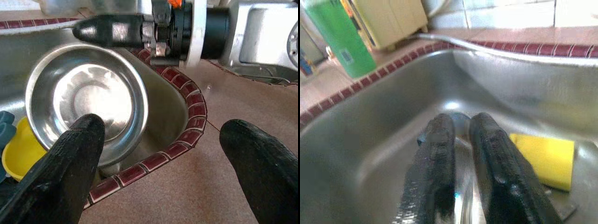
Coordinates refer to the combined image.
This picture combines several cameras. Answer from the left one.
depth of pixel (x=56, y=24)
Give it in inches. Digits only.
12.8
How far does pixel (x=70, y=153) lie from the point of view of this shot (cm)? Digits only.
6.3
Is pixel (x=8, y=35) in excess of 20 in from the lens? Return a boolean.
False
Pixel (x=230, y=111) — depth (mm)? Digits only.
190
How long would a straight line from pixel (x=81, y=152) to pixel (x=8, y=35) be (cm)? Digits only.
33.3
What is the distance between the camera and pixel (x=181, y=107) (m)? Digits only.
0.219
